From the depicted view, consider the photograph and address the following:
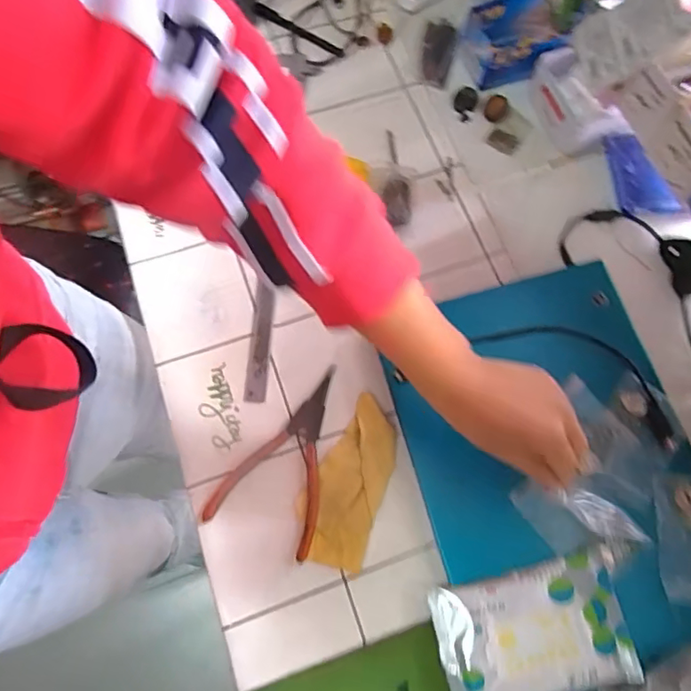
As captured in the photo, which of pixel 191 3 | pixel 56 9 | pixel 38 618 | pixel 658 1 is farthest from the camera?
pixel 38 618

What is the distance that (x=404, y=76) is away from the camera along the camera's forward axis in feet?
2.10

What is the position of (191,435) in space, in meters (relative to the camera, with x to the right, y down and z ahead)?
(-0.139, 0.083, 0.511)

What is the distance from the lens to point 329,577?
463 millimetres

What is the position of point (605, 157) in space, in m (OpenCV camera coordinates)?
(0.281, -0.203, 0.579)

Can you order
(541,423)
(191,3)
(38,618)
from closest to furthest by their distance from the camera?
(191,3) < (541,423) < (38,618)

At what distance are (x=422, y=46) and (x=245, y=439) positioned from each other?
48.6 cm

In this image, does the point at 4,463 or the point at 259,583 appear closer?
the point at 4,463

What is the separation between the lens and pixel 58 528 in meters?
0.50

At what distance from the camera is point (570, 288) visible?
1.676ft

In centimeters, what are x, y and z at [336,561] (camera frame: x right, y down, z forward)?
(-0.7, 18.2, 46.0)

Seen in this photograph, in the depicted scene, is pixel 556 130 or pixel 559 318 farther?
pixel 556 130

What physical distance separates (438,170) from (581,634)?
457mm

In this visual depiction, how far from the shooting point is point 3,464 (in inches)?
13.73

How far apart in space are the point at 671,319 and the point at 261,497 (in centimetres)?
42.4

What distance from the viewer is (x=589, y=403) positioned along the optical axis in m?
0.47

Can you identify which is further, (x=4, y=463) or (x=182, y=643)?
(x=182, y=643)

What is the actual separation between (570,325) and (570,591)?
0.23m

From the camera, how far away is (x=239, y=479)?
0.49m

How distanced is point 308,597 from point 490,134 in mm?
503

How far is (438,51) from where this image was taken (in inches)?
24.81

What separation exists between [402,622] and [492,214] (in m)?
0.41

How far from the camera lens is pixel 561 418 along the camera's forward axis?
34.8 centimetres
